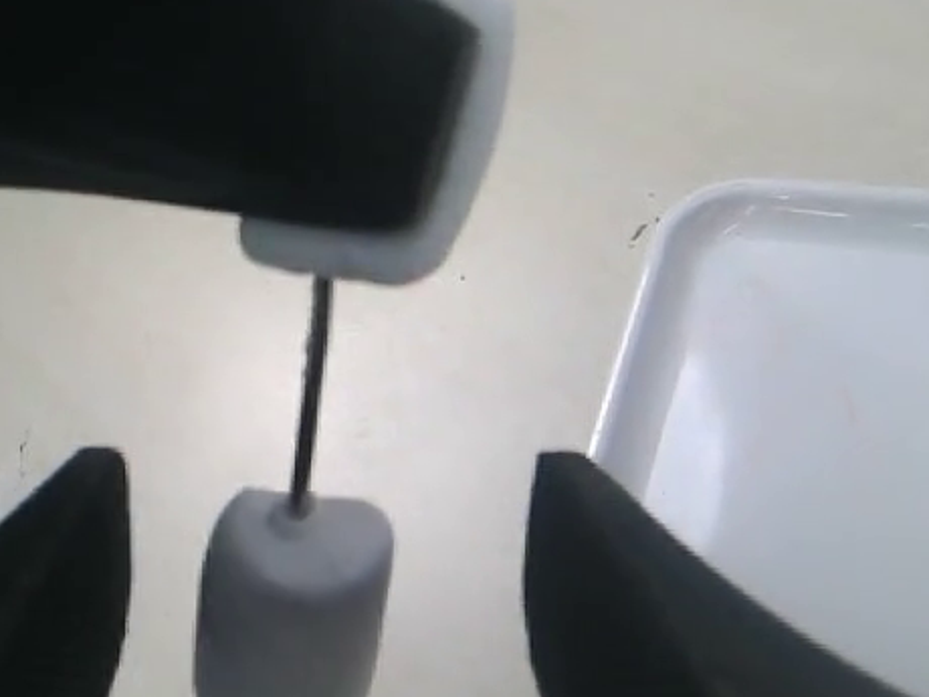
Question: How far should I advance the hand so its fingertips are level with the white tray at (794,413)? Reply in plain English.
Answer: 173mm from the fingertips.

Question: In which direction and by how much should the end effector translate sideways to align with the white tray? Reply in plain English.
Answer: Best guess: 146mm to the right.

